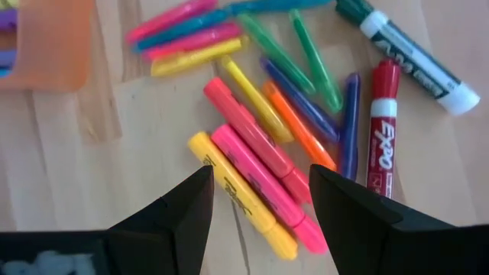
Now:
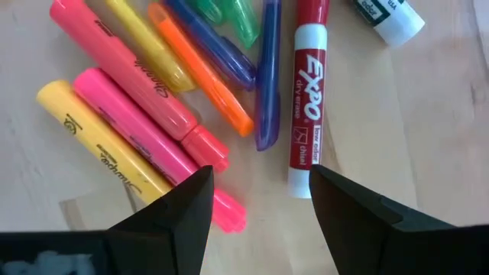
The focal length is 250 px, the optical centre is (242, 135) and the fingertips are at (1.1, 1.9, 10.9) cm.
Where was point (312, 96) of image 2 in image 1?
[386, 151]
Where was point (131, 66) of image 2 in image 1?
[252, 124]
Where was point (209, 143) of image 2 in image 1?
[303, 181]
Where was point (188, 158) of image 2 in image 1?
[286, 191]
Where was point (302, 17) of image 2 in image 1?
[377, 92]
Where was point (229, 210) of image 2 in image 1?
[314, 234]
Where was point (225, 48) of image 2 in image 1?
[317, 113]
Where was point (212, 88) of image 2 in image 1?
[306, 141]
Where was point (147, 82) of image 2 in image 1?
[262, 136]
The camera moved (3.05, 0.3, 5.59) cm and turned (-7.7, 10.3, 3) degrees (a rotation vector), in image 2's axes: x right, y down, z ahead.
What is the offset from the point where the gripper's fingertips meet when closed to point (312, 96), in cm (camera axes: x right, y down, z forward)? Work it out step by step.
Same point in image 1: (386, 151)
Lens distortion: small, but the parallax is too slight for a reliable depth
Depth by eye ≈ 13.1 cm
Right of the camera = (x - centre x) · depth / focal length = (312 - 242) · 13.1 / 250 = 3.7 cm
Down from the camera = (y - centre y) · depth / focal length = (96 - 135) · 13.1 / 250 = -2.0 cm
Offset = (right, down, depth) - fingertips = (3.7, -2.0, 13.1) - (1.1, 1.9, 10.9) = (2.6, -3.9, 2.2) cm
Between the fingers? no
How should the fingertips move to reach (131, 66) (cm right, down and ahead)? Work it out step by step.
Same point in image 1: (252, 124)
Lens distortion: small
Without the rotation = (252, 124) rotated by (7.7, -10.3, -3) degrees = (205, 90)
Disparity in x = 205 - 131 = 74 px
Pixels from centre = 205 - 242 = -37 px
Depth = (focal length · move right - pixels from centre · move ahead) / disparity = (250 · 3.05 - (-37) · 5.59) / 74 = (762.5 - (-206.83)) / 74 = 969.33 / 74 = 13.1 cm
Right of the camera = (x - centre x) · depth / focal length = (131 - 242) · 13.1 / 250 = -5.8 cm
Down from the camera = (y - centre y) · depth / focal length = (66 - 135) · 13.1 / 250 = -3.6 cm
Offset = (right, down, depth) - fingertips = (-5.8, -3.6, 13.1) - (1.1, 1.9, 10.9) = (-6.9, -5.5, 2.2) cm
Between the fingers? no
